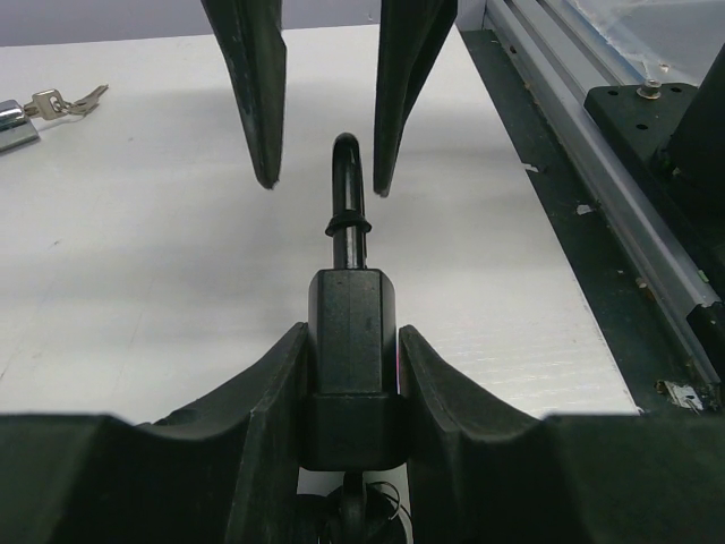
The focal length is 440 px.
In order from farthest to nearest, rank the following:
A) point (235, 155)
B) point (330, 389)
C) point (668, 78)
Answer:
point (668, 78), point (235, 155), point (330, 389)

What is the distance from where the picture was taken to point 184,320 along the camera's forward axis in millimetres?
186

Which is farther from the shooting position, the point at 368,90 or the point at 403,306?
the point at 368,90

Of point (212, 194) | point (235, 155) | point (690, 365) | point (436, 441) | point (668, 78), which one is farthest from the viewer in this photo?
point (668, 78)

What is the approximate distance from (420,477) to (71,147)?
0.30m

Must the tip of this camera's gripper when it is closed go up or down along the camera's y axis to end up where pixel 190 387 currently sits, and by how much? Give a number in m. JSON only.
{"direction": "down", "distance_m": 0.022}

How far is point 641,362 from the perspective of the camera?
0.18 meters

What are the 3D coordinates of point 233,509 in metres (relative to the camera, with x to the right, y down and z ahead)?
(-0.019, 0.034, 0.064)

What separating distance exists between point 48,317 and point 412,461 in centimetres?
17.1

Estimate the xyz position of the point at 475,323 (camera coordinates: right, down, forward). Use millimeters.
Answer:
(45, 18, 180)

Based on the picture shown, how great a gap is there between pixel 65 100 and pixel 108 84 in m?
0.03

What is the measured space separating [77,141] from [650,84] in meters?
0.36

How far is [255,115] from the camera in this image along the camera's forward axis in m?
0.13

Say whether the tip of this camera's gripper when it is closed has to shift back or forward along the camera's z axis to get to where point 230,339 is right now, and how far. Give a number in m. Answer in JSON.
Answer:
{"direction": "forward", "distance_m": 0.029}

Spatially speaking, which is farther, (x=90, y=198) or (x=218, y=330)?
(x=90, y=198)

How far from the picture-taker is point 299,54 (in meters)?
0.35

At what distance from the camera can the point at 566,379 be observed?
16.2 centimetres

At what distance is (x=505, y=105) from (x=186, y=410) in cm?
31.6

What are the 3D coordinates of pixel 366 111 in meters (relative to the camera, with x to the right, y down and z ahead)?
(0.001, -0.111, 0.292)

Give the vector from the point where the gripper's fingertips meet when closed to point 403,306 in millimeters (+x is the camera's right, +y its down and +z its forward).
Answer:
(20, -7, 37)

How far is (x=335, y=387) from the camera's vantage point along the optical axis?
101 millimetres

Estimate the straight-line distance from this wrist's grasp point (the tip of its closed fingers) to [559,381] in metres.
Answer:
0.08

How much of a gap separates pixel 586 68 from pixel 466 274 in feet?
0.74

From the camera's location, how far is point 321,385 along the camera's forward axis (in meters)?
0.10

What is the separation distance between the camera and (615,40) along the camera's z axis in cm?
34.1

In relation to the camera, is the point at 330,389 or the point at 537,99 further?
the point at 537,99

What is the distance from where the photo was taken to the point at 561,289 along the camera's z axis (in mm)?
190
